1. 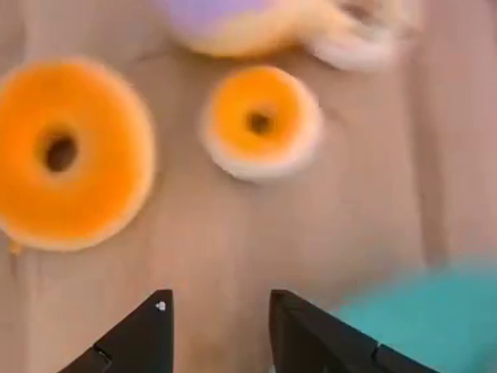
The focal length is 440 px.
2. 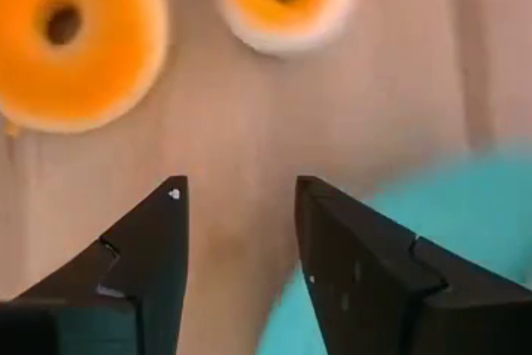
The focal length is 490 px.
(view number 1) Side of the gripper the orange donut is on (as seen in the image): left
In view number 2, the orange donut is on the left.
